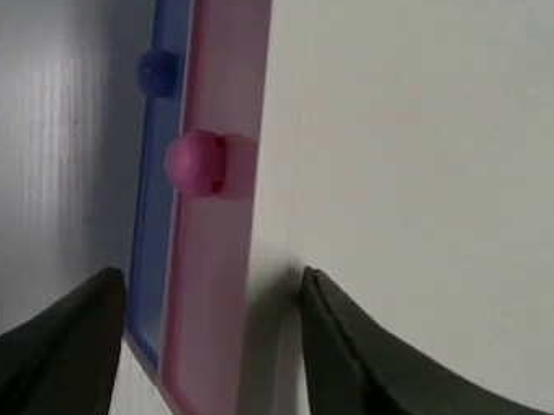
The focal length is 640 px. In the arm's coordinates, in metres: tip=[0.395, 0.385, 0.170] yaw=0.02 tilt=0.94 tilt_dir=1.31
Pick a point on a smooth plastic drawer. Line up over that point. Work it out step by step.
Smooth plastic drawer: at (214, 334)
Where the gripper would land: (205, 281)
Gap right in the image ~ 0.003 m
Gap up in the image ~ -0.014 m
Image right, in the arm's axes = (cos(yaw), sin(yaw)) = (cos(0.02), sin(0.02)) = (1.000, 0.020)
Image up, in the arm's axes = (-sin(yaw), cos(yaw)) = (-0.020, 1.000)
Move = gap right * image right + gap up * image up = 0.003 * (1.000, 0.020) + (-0.014) * (-0.020, 1.000) = (0.003, -0.014) m
Target = tip + move = (0.395, 0.385) + (0.003, -0.014) = (0.398, 0.371) m
Length of the move = sqrt(0.003**2 + (-0.014)**2) = 0.014 m
Lined up before the move (within 0.02 m)? 0.014 < 0.02, so yes
